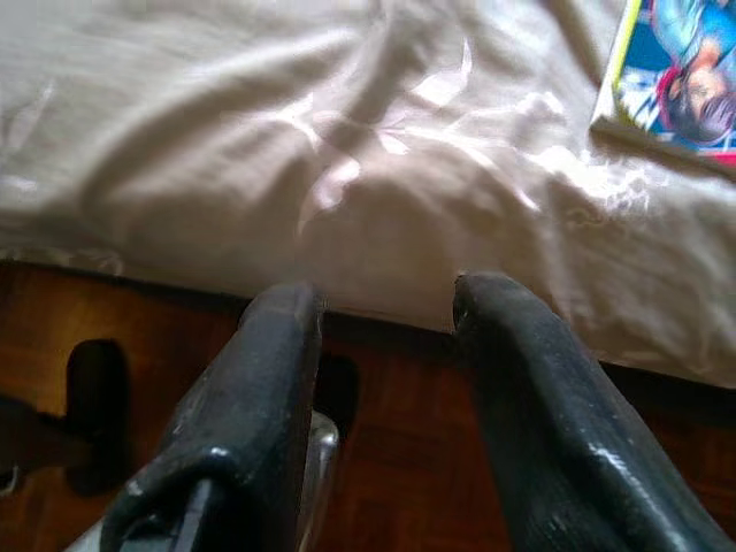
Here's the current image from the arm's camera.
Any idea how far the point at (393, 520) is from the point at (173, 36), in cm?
64.1 centimetres

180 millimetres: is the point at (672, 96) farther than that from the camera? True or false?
True

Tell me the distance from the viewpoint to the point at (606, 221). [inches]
10.0 inches

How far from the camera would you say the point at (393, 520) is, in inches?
25.5 inches

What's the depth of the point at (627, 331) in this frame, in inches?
11.2 inches

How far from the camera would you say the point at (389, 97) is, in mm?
250 millimetres

